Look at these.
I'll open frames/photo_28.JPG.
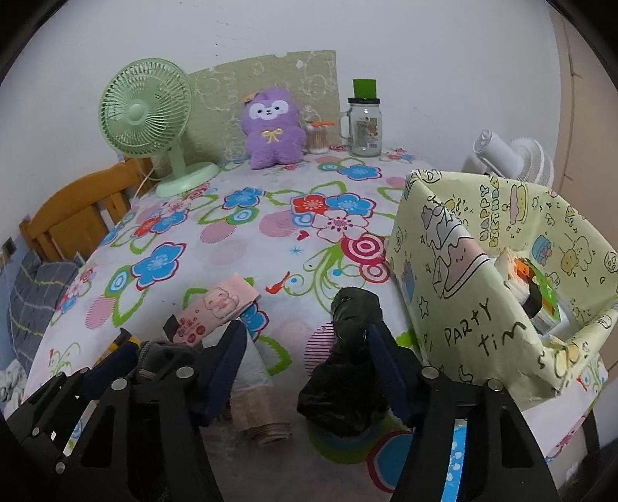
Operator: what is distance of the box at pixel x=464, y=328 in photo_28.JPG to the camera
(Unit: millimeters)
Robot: Approx. 90 millimeters.
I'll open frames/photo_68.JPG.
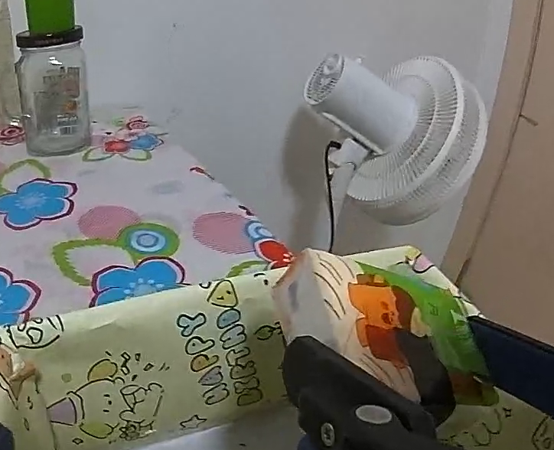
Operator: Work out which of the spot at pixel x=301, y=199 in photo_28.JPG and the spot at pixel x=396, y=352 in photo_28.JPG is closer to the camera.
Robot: The spot at pixel x=396, y=352 in photo_28.JPG.
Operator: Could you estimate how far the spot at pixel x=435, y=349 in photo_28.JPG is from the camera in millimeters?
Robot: Approx. 117 millimeters.
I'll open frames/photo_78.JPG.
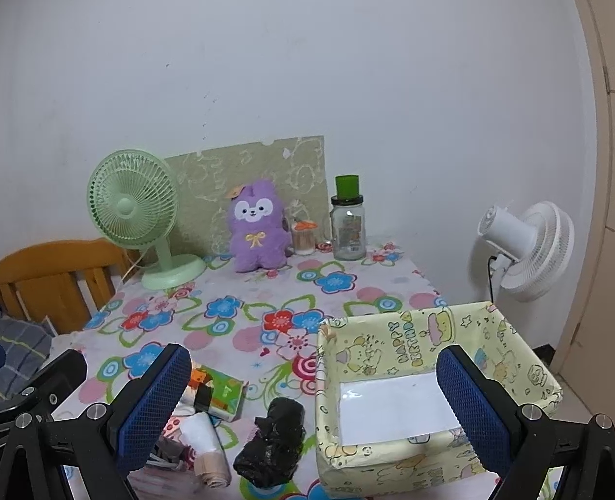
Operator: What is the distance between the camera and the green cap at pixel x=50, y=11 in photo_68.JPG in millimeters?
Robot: Approx. 407 millimeters.
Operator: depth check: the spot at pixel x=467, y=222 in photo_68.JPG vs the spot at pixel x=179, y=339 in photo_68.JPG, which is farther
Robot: The spot at pixel x=467, y=222 in photo_68.JPG.
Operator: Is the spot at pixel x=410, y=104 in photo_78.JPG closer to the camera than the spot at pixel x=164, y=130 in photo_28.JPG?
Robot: Nope.
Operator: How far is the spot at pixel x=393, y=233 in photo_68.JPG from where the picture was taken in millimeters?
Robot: Approx. 1173 millimeters.
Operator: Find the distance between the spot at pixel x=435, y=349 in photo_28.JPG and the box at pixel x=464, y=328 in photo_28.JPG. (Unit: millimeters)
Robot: Approx. 34 millimeters.
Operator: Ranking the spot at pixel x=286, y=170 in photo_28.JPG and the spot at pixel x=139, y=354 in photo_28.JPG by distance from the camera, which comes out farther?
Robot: The spot at pixel x=286, y=170 in photo_28.JPG.
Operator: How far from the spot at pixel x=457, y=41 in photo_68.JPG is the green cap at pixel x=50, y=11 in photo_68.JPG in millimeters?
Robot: Approx. 864 millimeters.
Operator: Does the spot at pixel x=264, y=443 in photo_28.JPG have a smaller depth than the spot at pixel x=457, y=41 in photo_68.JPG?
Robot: Yep.
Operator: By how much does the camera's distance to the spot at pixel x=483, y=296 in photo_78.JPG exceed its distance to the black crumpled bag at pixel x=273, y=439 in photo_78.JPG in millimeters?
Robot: Approx. 666 millimeters.
